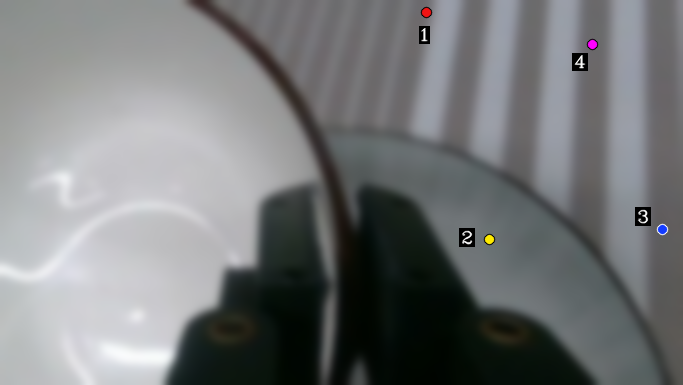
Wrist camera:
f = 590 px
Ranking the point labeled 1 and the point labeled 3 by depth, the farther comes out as the point labeled 1.
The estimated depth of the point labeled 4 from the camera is 9.3 in.
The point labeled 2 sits 7.2 in from the camera.
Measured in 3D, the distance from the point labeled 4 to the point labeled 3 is 3.1 in.
